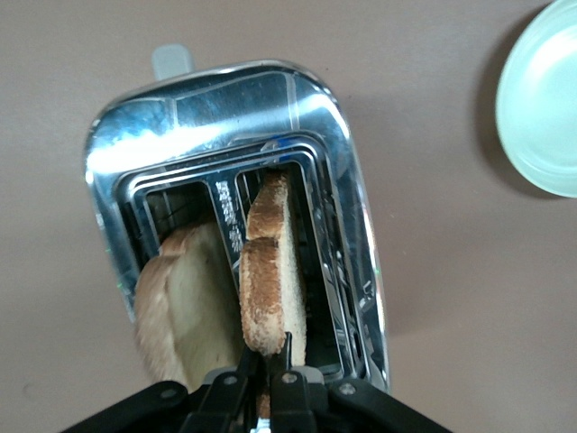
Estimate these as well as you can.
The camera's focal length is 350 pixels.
- I need to know which is nearer the camera, the spot at pixel [86, 355] or the spot at pixel [365, 212].
= spot at pixel [365, 212]
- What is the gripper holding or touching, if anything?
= A slice of bread
- Given the bread slice at [271, 271] and the beige-and-chrome toaster at [224, 99], return the one closer to the camera.
= bread slice
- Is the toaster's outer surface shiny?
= Yes, it is shiny.
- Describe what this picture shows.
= A black gripper is at a slice of bread in a shiny two-slot toaster that holds another slice, with a pale blue-green plate nearby on a brownish surface.
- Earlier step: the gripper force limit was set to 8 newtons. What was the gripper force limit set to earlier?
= 8 newtons
